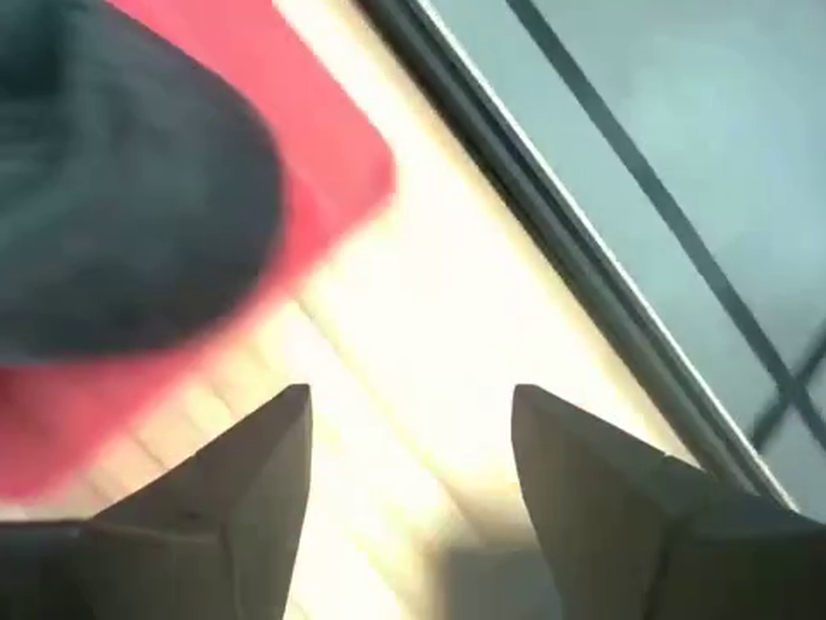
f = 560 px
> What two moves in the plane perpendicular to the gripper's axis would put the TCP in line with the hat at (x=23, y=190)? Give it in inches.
4.7in left; 1.2in up
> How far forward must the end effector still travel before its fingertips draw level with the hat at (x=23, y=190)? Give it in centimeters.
~8.0cm
